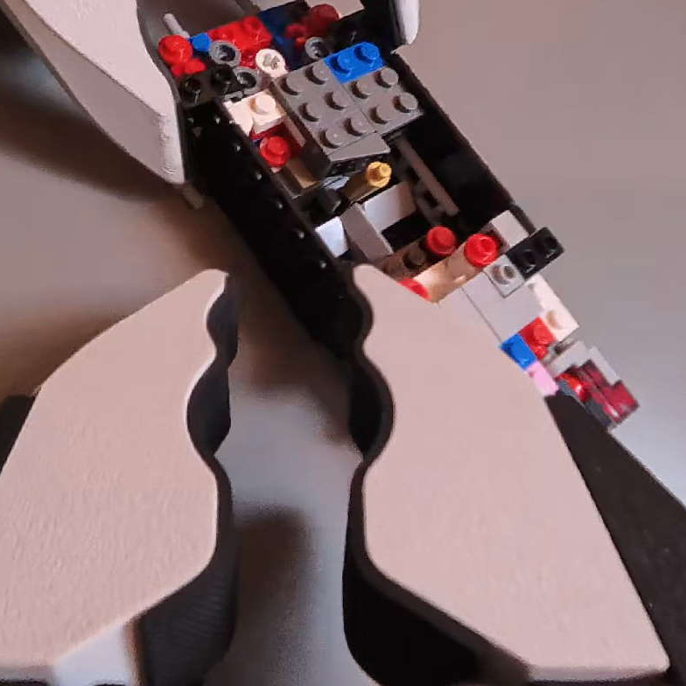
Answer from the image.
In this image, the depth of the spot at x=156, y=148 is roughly 0.150 meters.
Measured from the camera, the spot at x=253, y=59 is 0.175 meters away.
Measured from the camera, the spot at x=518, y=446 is 0.089 meters away.
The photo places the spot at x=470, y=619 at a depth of 0.069 meters.
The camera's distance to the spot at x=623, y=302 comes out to 0.211 meters.
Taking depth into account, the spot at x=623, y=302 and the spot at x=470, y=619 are 0.163 meters apart.
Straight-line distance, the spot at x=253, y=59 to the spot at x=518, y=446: 0.129 meters.
